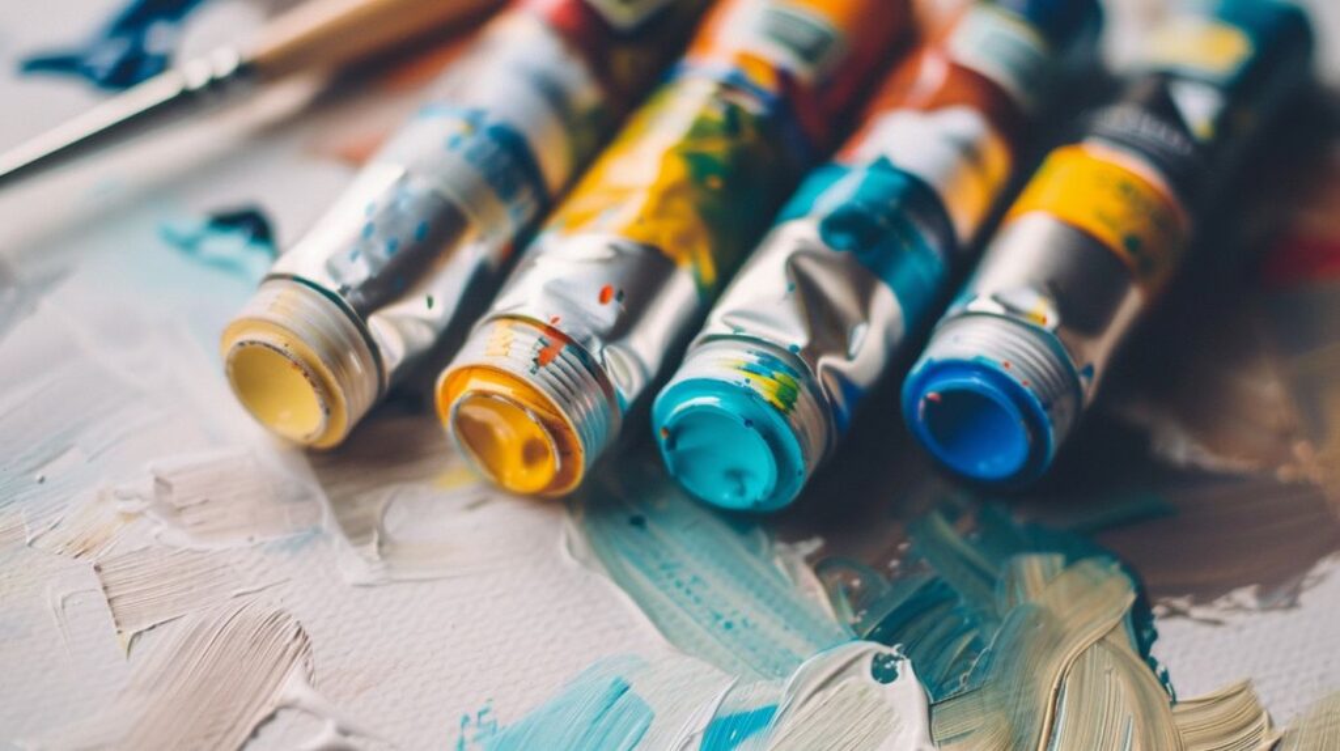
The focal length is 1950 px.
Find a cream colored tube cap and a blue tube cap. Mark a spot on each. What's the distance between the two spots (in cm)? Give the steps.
Cream colored tube cap: at (300, 364), depth ≈ 16.0 cm
Blue tube cap: at (979, 420), depth ≈ 16.4 cm
Offset in the image plane ≈ 5.6 cm
Depth offset = 16.4 − 16.0 = 0.4 cm
Total distance = √(offset in the image plane² + depth offset²) = √(5.6² + 0.4²) = 5.6 cm
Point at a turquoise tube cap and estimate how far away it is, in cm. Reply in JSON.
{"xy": [741, 424], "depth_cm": 15.7}
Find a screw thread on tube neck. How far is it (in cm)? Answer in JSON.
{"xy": [526, 407], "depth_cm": 15.7}
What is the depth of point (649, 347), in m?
0.163
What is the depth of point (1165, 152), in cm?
17.5
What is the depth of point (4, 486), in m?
0.162
